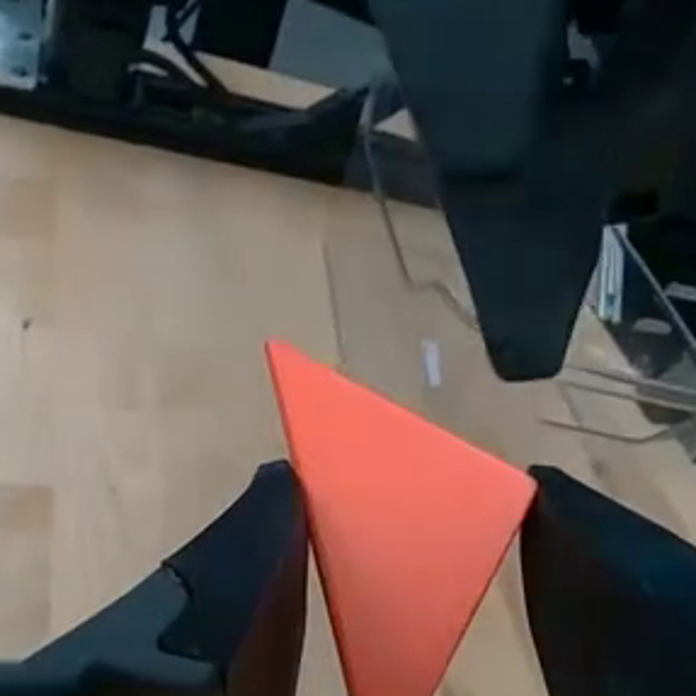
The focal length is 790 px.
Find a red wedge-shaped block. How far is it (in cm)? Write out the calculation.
Position in the image: (418, 503)
Opposite edges: (318, 570), (521, 521)
Size in the image = sqrt((521 - 318)^2 + (570 - 521)^2) = 209 px
Real size ≈ 2.5 cm
Depth = focal length * real size / size in the image = 790 * 2.5 / 209 = 9.4 cm
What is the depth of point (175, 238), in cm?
45.0
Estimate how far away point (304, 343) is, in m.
0.423
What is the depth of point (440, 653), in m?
0.091
